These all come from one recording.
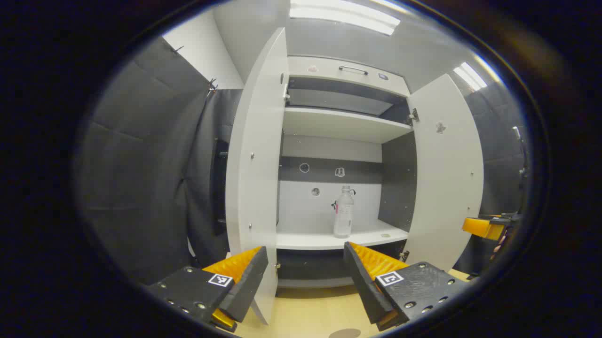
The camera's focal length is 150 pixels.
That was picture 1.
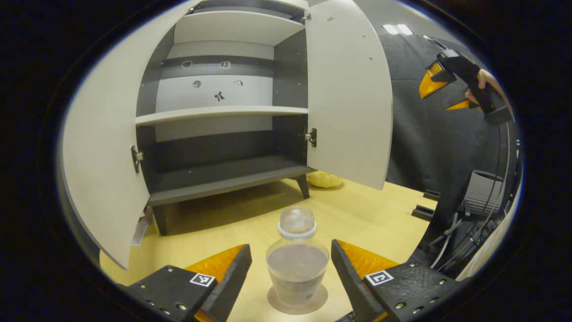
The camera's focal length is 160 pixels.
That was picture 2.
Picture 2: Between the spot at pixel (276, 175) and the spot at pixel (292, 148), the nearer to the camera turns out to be the spot at pixel (276, 175).
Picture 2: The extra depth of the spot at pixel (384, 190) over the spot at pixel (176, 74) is 15.6 cm.
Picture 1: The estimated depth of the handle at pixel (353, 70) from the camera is 43.2 cm.
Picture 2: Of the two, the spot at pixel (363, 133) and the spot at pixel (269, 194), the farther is the spot at pixel (269, 194).
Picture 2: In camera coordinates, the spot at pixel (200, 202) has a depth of 50.3 cm.
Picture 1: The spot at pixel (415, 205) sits 42.3 cm from the camera.
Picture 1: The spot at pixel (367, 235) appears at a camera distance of 46.8 cm.
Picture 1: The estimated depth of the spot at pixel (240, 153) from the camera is 13.7 cm.
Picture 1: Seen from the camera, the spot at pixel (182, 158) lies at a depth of 74.5 cm.
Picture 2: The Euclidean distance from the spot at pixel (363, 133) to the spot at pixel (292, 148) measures 29.4 cm.
